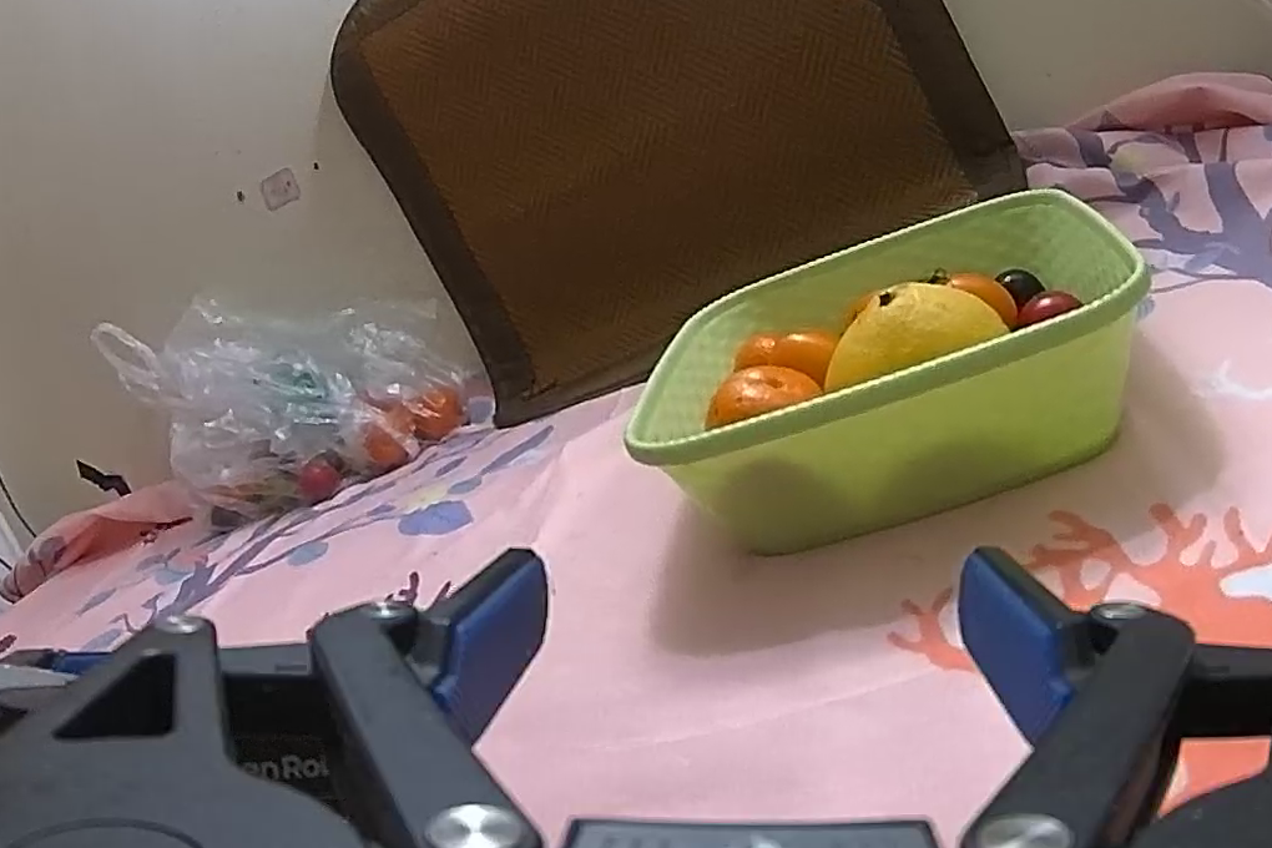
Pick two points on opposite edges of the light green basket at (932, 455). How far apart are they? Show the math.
Physical size: about 15.5 cm
Edges: (644, 463), (1148, 295)
Size in the image = sqrt((1148 - 644)^2 + (463 - 295)^2) = 531 px
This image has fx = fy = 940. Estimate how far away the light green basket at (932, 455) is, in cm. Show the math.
Depth = focal length * physical size / size in the image = 940 * 15.5 / 531 = 27.4 cm
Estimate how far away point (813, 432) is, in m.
0.264
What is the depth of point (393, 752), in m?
0.067
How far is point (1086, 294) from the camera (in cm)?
33.8
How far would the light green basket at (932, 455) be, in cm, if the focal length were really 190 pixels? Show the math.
Depth = focal length * physical size / size in the image = 190 * 15.5 / 531 = 5.5 cm
